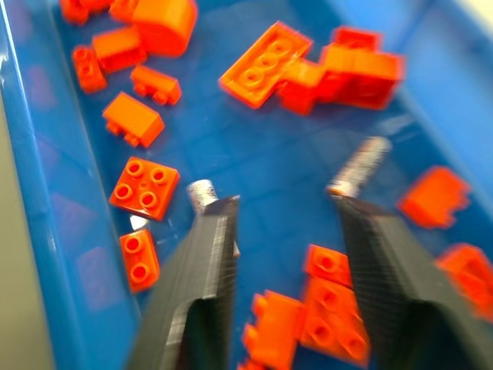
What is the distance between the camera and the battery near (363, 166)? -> 17.1 centimeters
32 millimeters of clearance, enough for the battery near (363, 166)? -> Yes
